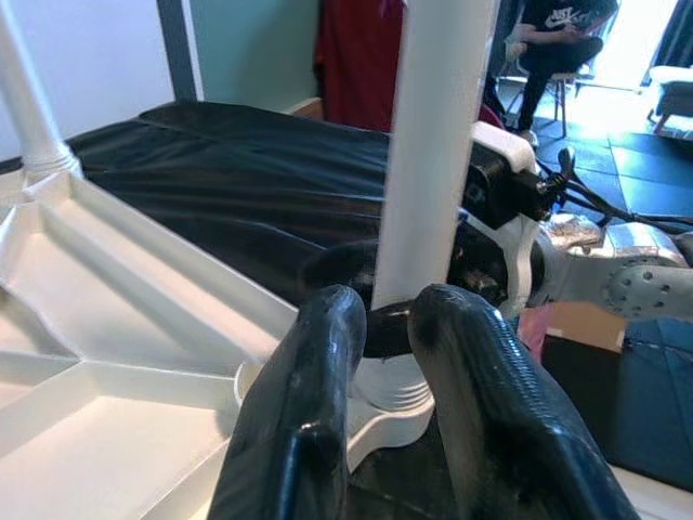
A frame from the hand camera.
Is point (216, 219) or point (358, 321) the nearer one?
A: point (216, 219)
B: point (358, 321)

B

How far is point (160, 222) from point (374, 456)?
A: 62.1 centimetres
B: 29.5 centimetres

B

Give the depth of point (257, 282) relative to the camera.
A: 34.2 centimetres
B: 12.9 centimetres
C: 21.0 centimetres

A

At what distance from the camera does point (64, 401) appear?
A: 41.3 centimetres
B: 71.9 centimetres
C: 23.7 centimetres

C

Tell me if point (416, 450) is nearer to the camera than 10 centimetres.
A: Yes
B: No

B

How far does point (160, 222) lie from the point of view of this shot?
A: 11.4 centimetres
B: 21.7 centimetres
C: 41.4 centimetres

C

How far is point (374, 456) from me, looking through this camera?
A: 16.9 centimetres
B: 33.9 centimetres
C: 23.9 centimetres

C

